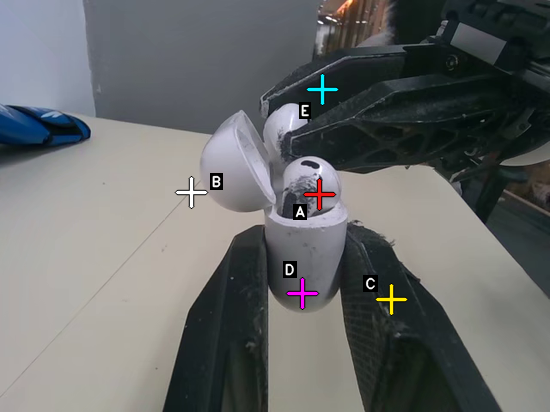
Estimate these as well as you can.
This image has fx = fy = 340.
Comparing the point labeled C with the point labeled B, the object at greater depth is the point labeled B.
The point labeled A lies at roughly 76 millimetres from the camera.
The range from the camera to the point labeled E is 102 millimetres.
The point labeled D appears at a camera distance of 81 millimetres.
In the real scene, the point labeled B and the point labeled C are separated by 377 millimetres, point to point.
